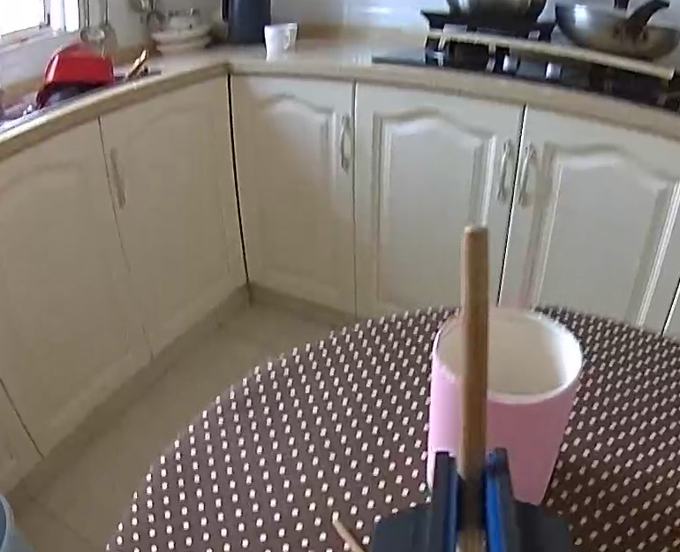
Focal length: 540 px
Any round dotted table in view? Return a boolean. -> true
what depth is the pink cup at
Use m. Write N/A for anything that's not in the picture. -> 0.259
